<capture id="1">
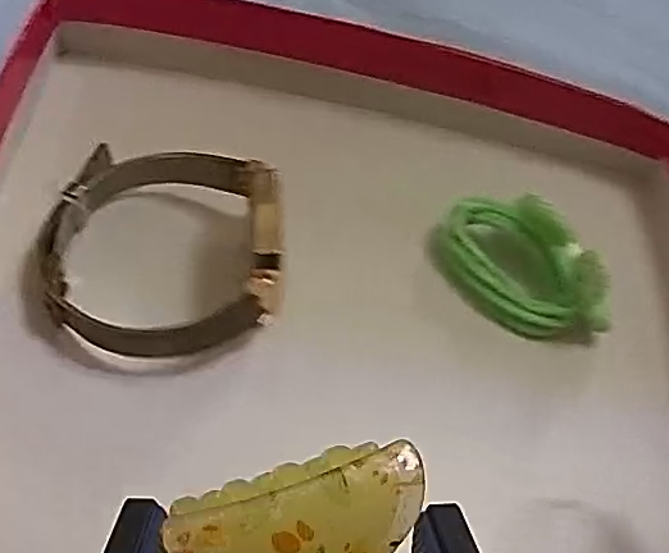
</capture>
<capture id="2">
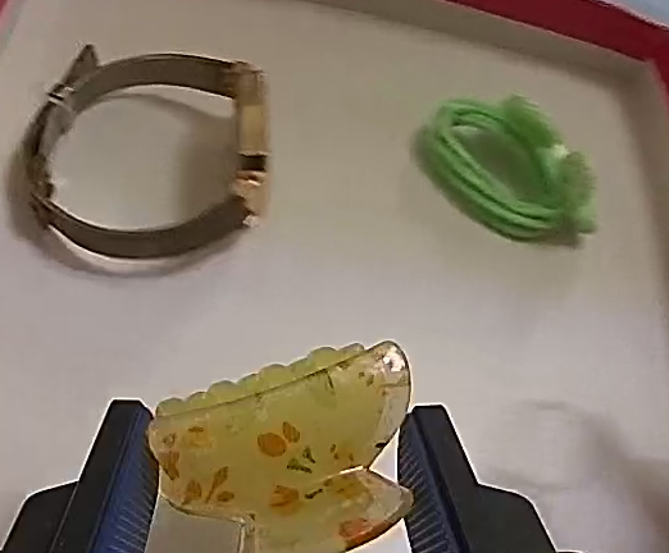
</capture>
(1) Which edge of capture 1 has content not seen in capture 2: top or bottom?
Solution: top
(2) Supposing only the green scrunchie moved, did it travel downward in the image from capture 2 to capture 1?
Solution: yes
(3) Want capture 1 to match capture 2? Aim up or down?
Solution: down
